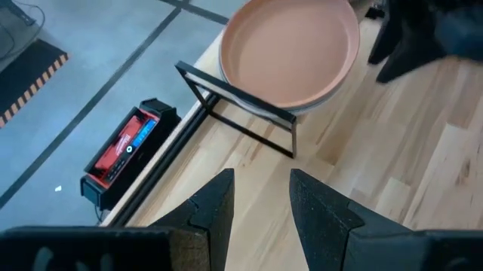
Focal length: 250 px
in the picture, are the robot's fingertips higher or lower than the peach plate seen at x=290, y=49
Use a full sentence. In the picture, the robot's fingertips appear lower than the peach plate seen at x=290, y=49.
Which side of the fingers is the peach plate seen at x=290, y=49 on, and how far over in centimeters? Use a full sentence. The lateral move that lines the hand up with the peach plate is 6 cm to the right.
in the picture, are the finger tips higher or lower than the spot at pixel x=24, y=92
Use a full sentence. In the picture, the finger tips appear lower than the spot at pixel x=24, y=92.
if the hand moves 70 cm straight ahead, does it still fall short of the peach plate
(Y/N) N
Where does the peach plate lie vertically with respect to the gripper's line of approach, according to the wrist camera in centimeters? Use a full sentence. For the arm to point straight at the peach plate, its up/down shift in the gripper's own frame is 6 cm up.
